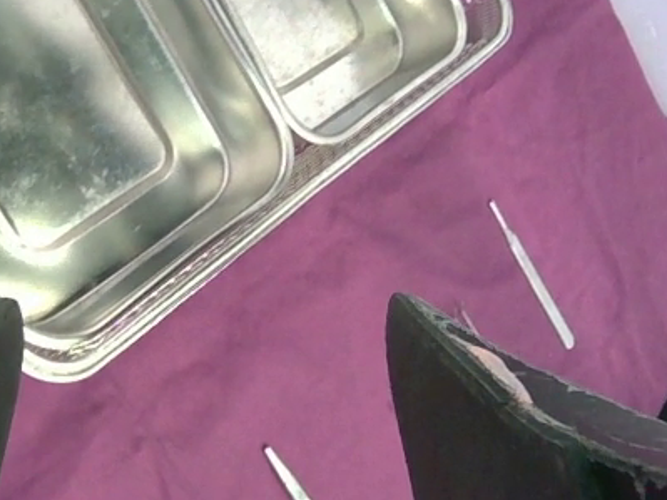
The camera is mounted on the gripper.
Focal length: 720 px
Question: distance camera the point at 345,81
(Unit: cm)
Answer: Approx. 42.4cm

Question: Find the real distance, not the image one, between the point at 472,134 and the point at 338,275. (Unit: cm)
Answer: Approx. 15.7cm

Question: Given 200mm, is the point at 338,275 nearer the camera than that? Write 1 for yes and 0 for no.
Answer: 0

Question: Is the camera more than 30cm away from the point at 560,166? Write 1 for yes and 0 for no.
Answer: 1

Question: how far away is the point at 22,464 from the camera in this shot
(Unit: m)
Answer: Approx. 0.286m

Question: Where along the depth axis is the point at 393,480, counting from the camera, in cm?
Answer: Approx. 42.1cm

